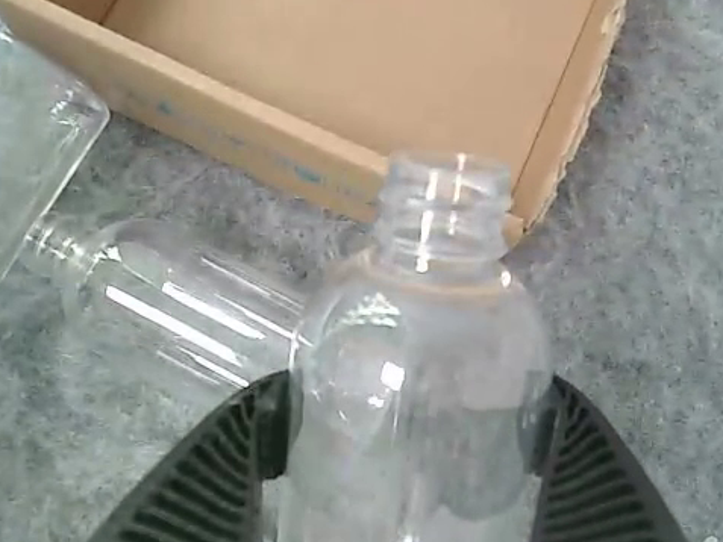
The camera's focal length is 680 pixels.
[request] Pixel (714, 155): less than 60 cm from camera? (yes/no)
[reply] Yes
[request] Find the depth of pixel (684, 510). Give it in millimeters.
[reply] 219 mm
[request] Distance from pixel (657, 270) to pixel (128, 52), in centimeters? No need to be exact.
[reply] 19 cm
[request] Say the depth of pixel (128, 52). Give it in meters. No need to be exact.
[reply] 0.20 m
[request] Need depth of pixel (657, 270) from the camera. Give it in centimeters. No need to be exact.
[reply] 24 cm
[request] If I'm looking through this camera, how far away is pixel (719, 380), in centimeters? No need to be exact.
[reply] 23 cm
